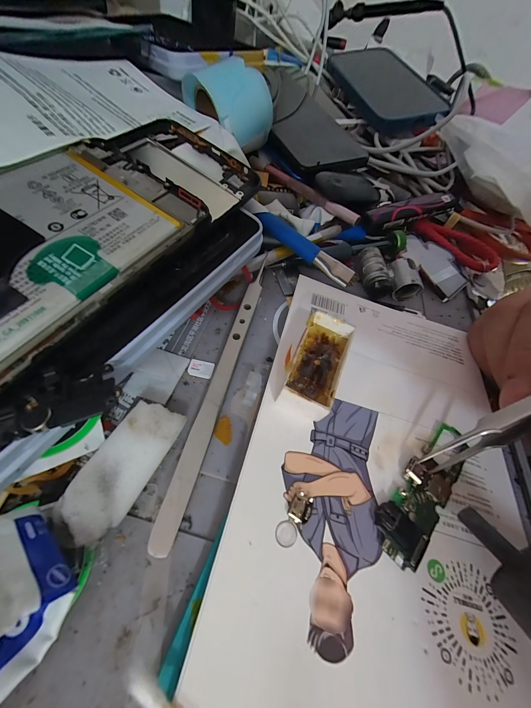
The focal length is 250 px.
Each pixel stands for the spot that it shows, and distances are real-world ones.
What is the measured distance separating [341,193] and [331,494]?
196 millimetres

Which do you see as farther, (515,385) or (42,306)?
(515,385)

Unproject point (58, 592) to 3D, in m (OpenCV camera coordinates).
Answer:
(-0.051, 0.059, 0.061)

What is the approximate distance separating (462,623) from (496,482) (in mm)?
57

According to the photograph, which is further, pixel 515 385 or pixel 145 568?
pixel 515 385

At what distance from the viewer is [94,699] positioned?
0.223 feet

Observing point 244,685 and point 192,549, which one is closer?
point 244,685

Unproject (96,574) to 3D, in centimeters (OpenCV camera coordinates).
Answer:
(-5.6, 7.2, 8.0)

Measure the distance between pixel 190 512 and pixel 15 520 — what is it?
5.1 centimetres

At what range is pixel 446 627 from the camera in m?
0.078

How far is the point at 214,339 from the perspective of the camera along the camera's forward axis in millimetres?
137

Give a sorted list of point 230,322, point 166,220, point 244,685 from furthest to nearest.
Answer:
point 230,322, point 166,220, point 244,685

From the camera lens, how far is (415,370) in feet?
0.443

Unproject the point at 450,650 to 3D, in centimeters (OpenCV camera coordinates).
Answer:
(5.7, 9.1, 7.5)

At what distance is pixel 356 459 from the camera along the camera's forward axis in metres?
0.103

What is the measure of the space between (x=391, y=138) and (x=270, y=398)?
321 mm

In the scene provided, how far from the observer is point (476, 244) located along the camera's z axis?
0.227 metres

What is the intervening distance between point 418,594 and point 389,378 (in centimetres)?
8.3

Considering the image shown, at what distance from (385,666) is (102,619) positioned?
0.087 metres

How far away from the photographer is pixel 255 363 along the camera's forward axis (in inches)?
5.21

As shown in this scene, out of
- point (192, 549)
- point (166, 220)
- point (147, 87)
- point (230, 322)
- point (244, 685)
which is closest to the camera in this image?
point (244, 685)

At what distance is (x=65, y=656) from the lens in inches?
2.78

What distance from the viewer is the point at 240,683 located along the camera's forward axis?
6.7 cm
